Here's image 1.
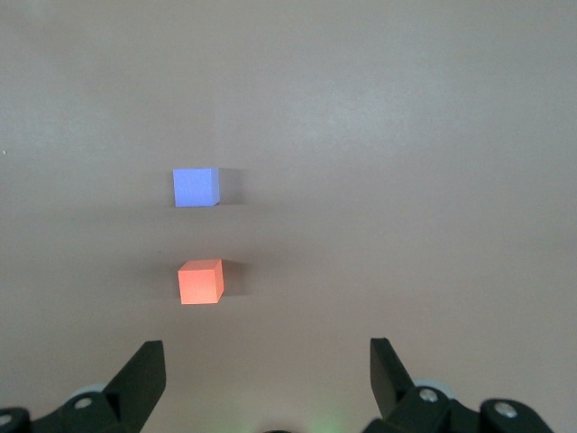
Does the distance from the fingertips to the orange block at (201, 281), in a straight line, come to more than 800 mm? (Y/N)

N

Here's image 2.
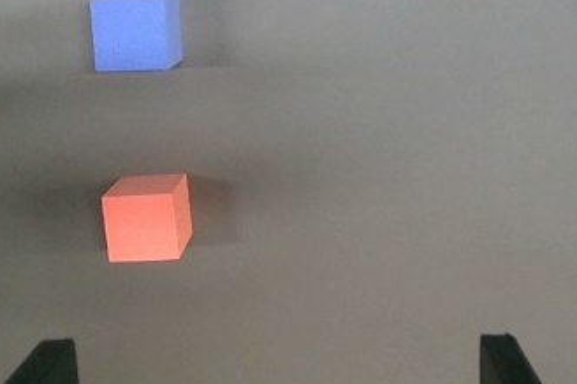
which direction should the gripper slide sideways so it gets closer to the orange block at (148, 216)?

Left

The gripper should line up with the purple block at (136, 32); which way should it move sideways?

Left

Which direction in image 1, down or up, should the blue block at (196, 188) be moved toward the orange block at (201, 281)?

Down

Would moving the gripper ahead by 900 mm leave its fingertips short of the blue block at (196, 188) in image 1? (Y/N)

N

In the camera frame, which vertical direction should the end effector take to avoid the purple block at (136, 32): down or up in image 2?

Down

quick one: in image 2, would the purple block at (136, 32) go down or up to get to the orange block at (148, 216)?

Down

